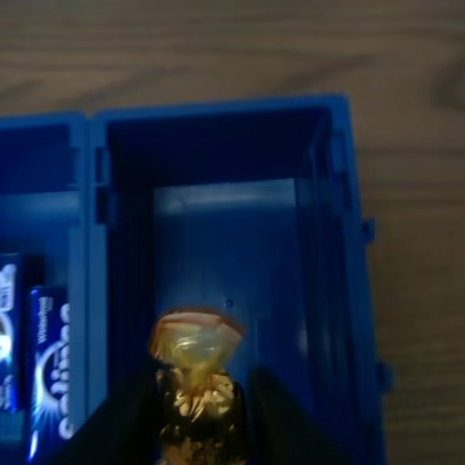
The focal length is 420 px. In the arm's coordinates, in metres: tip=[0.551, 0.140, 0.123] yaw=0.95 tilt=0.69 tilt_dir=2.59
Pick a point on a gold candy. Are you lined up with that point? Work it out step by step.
Gold candy: pixel (198, 368)
Going straight down, the gripper lands at: (208, 366)
Gap right in the image ≈ -0.001 m
Gap up in the image ≈ 0.002 m
Image right, in the arm's axes = (cos(yaw), sin(yaw)) = (cos(0.95), sin(0.95)) = (0.582, 0.813)
Image up, in the arm's axes = (-sin(yaw), cos(yaw)) = (-0.813, 0.582)
Move = gap right × image right + gap up × image up = -0.001 × (0.582, 0.813) + 0.002 × (-0.813, 0.582) = (-0.002, 0.000) m
Target = tip + move = (0.551, 0.140) + (-0.002, 0.000) = (0.549, 0.140) m
Length of the move = √((-0.002)² + 0.000²) = 0.002 m
Lined up (within 0.02 m)? 0.002 < 0.02, so yes
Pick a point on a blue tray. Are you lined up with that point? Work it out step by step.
Blue tray: pixel (96, 194)
Going straight down, the gripper lands at: (208, 366)
Gap right in the image ≈ -0.046 m
Gap up in the image ≈ 0.056 m
Image right, in the arm's axes = (cos(yaw), sin(yaw)) = (cos(0.95), sin(0.95)) = (0.582, 0.813)
Image up, in the arm's axes = (-sin(yaw), cos(yaw)) = (-0.813, 0.582)
Move = gap right × image right + gap up × image up = -0.046 × (0.582, 0.813) + 0.056 × (-0.813, 0.582) = (-0.072, -0.005) m
Target = tip + move = (0.551, 0.140) + (-0.072, -0.005) = (0.479, 0.135) m
Length of the move = √((-0.072)² + (-0.005)²) = 0.072 m
Lined up (within 0.02 m)? 0.072 ≥ 0.02, so no
